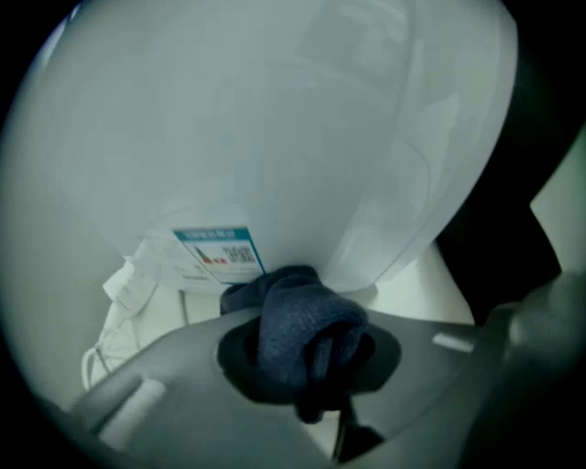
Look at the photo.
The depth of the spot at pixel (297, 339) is 2.3 in.
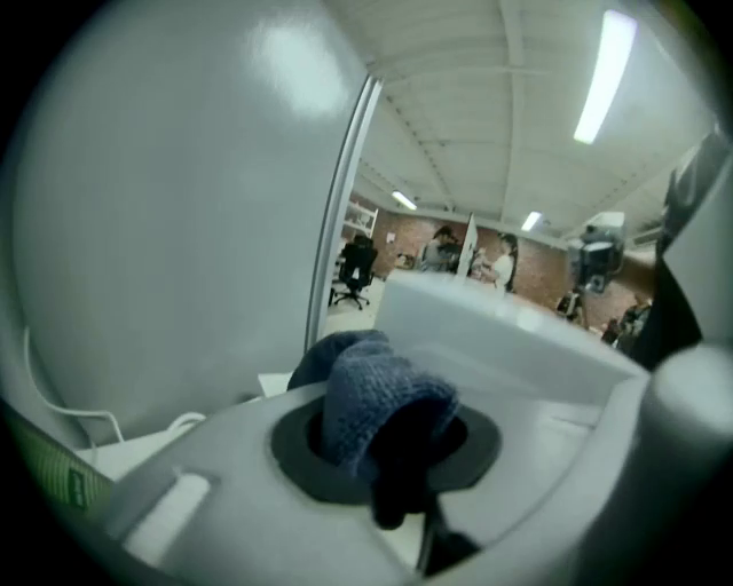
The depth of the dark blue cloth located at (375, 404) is 2.4 in.
